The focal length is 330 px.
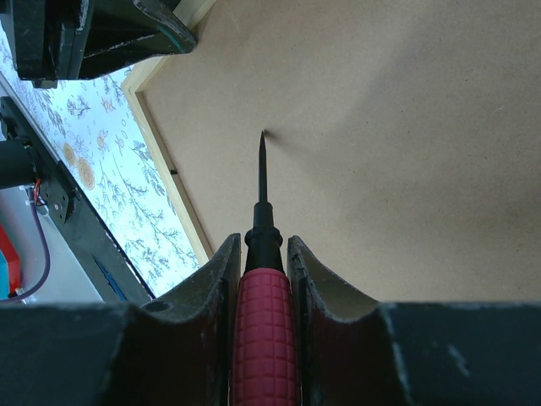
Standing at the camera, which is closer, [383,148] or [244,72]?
[383,148]

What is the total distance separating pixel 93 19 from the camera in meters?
0.161

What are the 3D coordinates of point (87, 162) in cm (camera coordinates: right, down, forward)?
(-21.3, -4.9, 38.5)

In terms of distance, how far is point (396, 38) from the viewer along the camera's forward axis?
0.489 feet

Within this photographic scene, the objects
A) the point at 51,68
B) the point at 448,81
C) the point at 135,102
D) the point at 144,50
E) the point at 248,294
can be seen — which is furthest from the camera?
the point at 135,102

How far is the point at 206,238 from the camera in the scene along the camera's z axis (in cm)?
28.1

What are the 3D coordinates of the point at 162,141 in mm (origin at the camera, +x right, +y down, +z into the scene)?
(-88, -52, 274)

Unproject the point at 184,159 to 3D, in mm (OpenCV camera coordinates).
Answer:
(-68, -36, 265)

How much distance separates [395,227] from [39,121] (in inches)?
18.63

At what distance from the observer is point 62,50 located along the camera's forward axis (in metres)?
0.152

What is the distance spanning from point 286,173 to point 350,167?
43mm

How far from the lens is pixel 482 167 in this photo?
0.471 feet

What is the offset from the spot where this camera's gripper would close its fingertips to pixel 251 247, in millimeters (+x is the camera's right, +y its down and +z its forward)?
(-5, -1, -24)

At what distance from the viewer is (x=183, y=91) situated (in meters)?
0.241

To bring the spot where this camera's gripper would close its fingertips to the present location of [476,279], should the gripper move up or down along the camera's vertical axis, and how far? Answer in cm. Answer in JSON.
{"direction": "down", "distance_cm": 1.9}

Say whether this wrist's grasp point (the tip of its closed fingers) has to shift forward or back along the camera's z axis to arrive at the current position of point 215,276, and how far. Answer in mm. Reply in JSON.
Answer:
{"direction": "back", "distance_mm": 54}

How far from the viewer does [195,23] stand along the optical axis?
0.216 meters

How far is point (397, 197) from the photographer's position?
0.170 m

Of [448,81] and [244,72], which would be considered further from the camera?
[244,72]

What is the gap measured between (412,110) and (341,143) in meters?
0.039

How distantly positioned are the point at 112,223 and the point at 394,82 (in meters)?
0.346

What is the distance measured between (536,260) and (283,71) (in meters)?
0.154

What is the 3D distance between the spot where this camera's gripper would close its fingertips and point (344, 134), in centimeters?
7.5

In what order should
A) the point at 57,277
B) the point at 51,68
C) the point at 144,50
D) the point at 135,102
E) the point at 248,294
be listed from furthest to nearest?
the point at 57,277
the point at 135,102
the point at 144,50
the point at 51,68
the point at 248,294

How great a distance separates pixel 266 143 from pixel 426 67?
0.099 meters

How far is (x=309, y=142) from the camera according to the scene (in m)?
0.192

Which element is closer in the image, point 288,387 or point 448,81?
point 288,387
